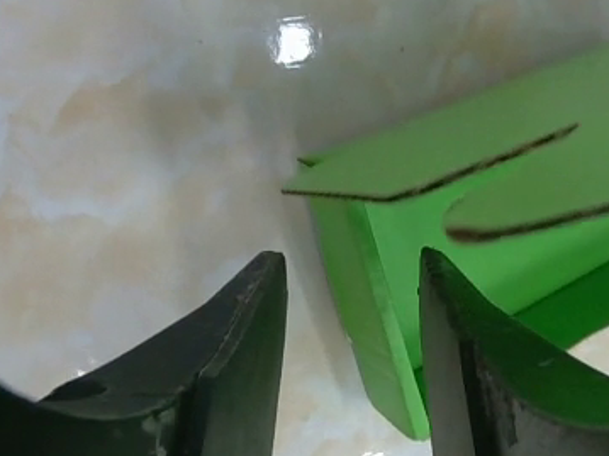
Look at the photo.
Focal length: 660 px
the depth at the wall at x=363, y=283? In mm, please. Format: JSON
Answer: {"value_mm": 170}
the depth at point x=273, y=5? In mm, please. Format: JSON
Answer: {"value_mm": 169}
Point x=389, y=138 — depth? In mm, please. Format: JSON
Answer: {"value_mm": 177}
